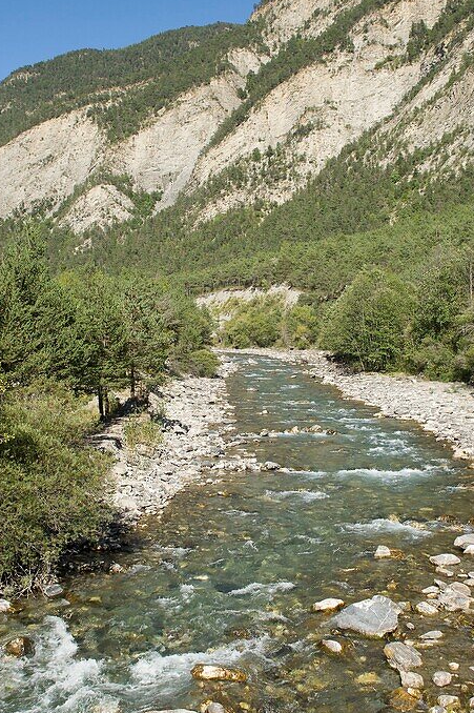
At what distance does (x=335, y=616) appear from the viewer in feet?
37.4

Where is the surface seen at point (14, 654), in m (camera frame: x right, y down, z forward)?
(-3.80, 5.08, 10.27)

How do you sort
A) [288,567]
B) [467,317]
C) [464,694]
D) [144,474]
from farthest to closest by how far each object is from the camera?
1. [467,317]
2. [144,474]
3. [288,567]
4. [464,694]

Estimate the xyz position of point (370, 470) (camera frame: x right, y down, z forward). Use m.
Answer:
(4.78, 4.09, 21.42)

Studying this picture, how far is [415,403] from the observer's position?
115 ft

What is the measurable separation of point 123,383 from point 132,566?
53.5 feet

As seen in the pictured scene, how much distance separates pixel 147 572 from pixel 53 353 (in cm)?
1210

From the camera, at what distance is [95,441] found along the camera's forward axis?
24043 mm

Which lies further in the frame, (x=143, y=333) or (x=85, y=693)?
(x=143, y=333)

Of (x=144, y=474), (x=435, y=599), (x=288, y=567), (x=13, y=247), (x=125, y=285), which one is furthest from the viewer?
(x=125, y=285)

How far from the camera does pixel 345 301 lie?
56.0 metres

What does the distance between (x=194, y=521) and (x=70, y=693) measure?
7671 mm

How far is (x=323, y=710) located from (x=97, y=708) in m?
3.36

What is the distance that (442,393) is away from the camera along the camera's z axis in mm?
37562

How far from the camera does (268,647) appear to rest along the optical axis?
1052 centimetres

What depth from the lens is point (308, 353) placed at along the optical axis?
71.8 meters

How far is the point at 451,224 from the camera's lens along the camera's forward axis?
76658 mm

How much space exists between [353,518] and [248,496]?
3.56 m

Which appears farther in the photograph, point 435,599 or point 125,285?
point 125,285

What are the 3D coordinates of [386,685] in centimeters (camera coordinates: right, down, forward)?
(231, 509, 930)

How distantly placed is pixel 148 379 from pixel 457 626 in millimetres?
22801

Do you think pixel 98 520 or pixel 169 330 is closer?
pixel 98 520

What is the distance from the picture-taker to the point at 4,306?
23.2 m
